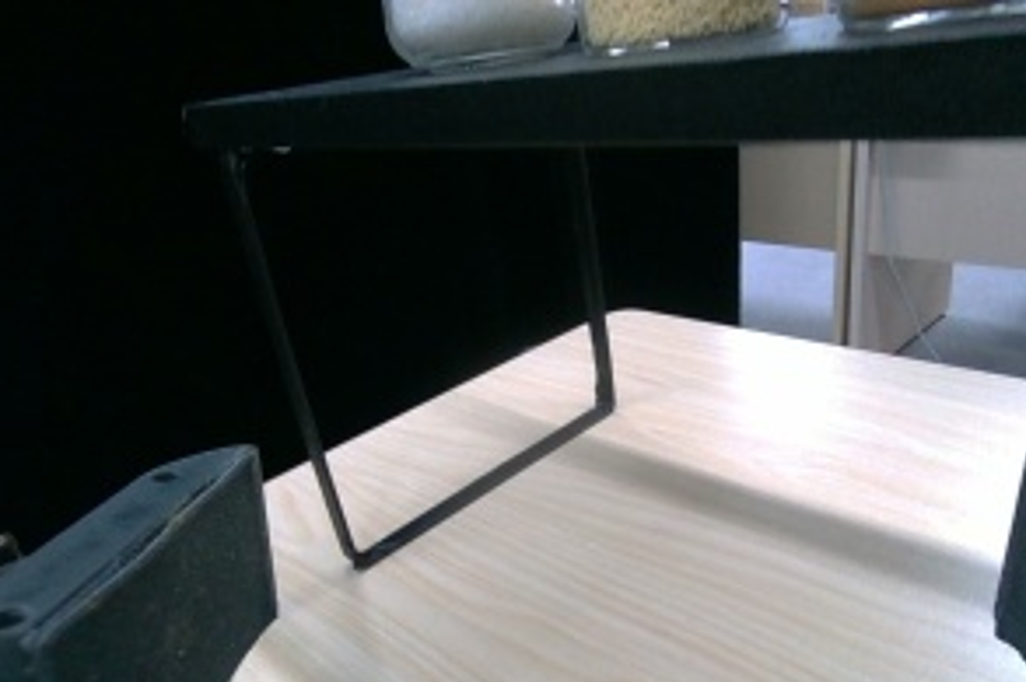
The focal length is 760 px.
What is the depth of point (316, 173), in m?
1.001
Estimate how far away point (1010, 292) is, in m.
2.217
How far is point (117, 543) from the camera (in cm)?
6.9
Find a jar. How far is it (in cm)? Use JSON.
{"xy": [502, 36], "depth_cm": 24.8}
